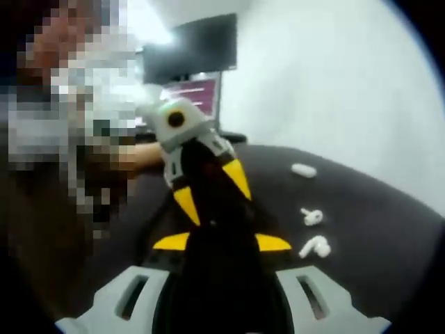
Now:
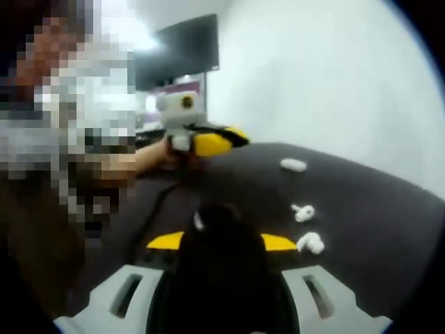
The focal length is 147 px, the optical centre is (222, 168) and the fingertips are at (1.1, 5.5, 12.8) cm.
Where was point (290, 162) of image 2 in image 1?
[301, 167]
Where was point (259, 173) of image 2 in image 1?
[269, 177]
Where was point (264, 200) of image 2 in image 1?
[274, 202]
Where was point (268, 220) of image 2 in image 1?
[276, 222]
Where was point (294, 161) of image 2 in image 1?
[304, 167]
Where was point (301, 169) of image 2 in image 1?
[311, 175]
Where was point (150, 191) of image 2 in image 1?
[159, 188]
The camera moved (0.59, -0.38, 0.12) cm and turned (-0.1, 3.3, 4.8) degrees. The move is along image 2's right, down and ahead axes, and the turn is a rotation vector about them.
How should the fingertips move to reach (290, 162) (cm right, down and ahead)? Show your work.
In image 1: (301, 167)
Lens distortion: small
With the camera's turn undone = (301, 167) rotated by (0.1, -3.3, -4.8) degrees = (290, 161)
Disparity in y = 161 - 162 = -1 px, too small to triangulate
Depth by eye: about 31.9 cm
Right of the camera: about 16.0 cm
Down from the camera: about -1.4 cm
From the fingertips = (right, down, depth) - fingertips = (16.0, -1.4, 31.9) - (1.1, 5.5, 12.8) = (14.9, -6.9, 19.1) cm
Is that point where the fingertips would close? no
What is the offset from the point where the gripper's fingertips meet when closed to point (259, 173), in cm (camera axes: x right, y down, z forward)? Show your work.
In image 1: (269, 177)
Lens distortion: small
With the camera's turn undone = (269, 177) rotated by (0.1, -3.3, -4.8) degrees = (260, 173)
Disparity in x = 260 - 259 = 1 px, too small to triangulate
Depth by eye: about 30.3 cm
Right of the camera: about 7.8 cm
Down from the camera: about 1.1 cm
From the fingertips = (right, down, depth) - fingertips = (7.8, 1.1, 30.3) - (1.1, 5.5, 12.8) = (6.7, -4.4, 17.5) cm
Is that point where the fingertips would close? no
